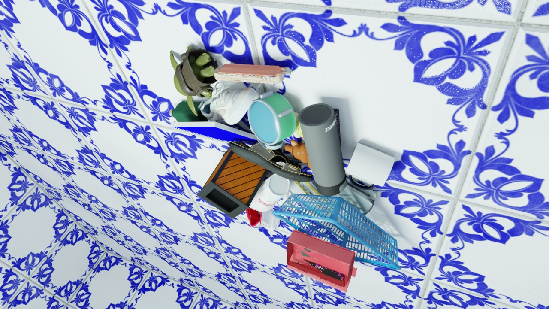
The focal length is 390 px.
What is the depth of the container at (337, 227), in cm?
120.1
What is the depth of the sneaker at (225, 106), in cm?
102.6
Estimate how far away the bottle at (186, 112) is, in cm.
117.7
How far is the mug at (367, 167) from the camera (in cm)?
99.0
